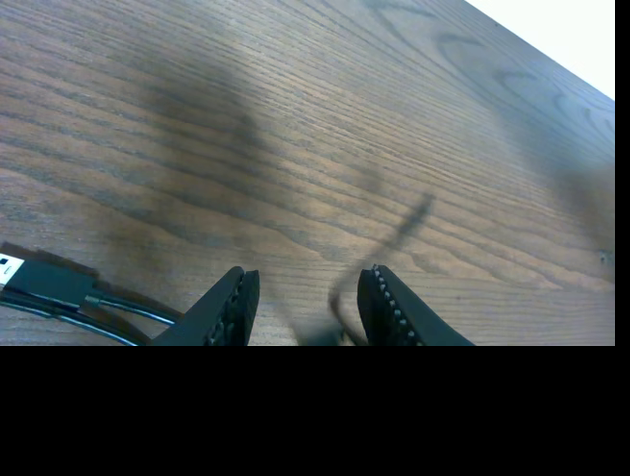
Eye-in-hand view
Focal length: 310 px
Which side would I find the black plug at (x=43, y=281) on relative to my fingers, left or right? Left.
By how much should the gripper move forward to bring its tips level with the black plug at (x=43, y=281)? 1.0 in.
